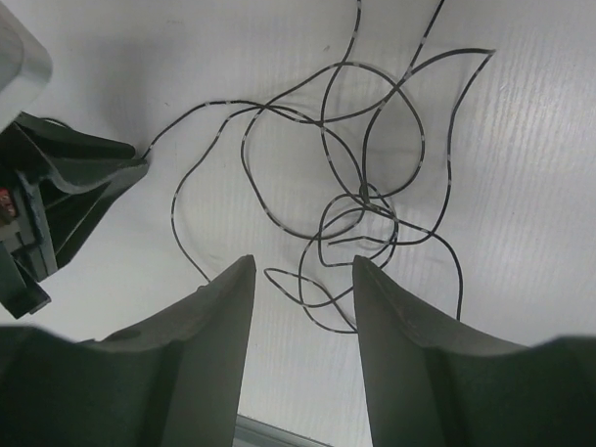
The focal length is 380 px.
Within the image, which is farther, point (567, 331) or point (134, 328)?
point (567, 331)

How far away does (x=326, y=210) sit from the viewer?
8.38 inches

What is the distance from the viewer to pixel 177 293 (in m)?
0.268

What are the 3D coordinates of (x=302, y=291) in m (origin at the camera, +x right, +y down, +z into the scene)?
(0.003, 0.042, 0.235)

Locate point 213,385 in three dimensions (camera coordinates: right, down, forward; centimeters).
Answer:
(-1.9, 3.7, 8.7)

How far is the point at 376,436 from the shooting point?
104 mm

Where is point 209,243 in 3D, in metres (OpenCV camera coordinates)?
(-0.056, 0.012, 0.245)

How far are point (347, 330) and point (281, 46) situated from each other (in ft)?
0.543

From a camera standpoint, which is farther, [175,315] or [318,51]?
[318,51]

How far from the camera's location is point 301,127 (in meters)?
0.201

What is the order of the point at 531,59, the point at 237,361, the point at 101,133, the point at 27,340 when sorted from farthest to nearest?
the point at 101,133 > the point at 531,59 > the point at 237,361 > the point at 27,340

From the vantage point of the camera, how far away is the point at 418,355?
0.213 ft

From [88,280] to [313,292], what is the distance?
0.587 feet

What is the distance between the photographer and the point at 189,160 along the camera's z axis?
230 mm

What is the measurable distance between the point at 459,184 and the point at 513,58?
0.059 meters

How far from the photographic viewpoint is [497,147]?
0.574ft

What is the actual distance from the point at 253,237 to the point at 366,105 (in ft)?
0.332

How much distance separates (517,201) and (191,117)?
0.179 metres

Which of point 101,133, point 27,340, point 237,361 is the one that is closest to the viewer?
point 27,340

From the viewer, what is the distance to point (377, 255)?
21.1 centimetres

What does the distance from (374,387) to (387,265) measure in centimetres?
11.2

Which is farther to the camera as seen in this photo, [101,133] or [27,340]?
[101,133]

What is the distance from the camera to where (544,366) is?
0.118 feet
